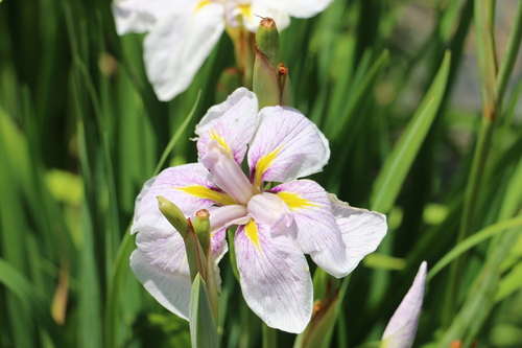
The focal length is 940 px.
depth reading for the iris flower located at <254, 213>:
49.5 cm
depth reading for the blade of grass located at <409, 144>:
60.7 cm
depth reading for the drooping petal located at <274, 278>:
46.8 cm
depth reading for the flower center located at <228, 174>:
50.0 cm
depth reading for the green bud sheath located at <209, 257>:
45.2 cm
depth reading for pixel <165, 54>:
64.3 cm
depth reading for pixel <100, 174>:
77.1 cm
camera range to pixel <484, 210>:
73.3 cm
